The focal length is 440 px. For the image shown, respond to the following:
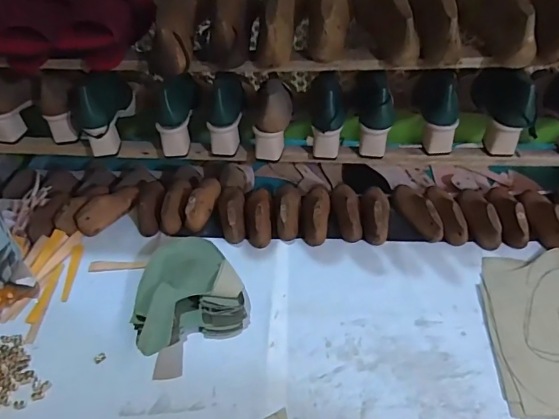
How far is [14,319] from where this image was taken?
0.733 meters

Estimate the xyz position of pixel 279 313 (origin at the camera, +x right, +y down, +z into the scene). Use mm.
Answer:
(0, 170, 719)

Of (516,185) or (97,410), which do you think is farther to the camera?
(516,185)

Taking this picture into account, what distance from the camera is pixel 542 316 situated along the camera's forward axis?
67.7cm

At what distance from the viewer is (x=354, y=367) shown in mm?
654

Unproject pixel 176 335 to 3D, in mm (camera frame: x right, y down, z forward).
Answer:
(-162, 197, 685)

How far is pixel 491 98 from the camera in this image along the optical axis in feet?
2.529

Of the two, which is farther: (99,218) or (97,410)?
(99,218)

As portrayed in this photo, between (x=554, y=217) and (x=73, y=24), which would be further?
(x=554, y=217)

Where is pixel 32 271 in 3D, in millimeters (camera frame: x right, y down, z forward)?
(-441, 111, 779)

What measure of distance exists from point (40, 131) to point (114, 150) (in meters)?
0.212

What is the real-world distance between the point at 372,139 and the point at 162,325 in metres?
0.469

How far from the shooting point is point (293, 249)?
807 mm

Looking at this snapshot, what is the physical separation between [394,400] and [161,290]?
38.2 centimetres

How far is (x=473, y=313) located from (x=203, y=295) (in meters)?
0.430

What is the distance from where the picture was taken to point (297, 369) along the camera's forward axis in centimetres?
65.5

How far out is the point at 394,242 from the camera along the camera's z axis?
2.599 ft

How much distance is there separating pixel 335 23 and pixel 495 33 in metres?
0.240

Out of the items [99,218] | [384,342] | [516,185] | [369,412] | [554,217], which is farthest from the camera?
[516,185]

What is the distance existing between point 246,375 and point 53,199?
0.560 metres

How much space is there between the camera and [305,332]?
69.7 cm

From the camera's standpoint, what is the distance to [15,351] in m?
0.694

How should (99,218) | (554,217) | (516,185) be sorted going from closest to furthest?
(554,217) < (99,218) < (516,185)
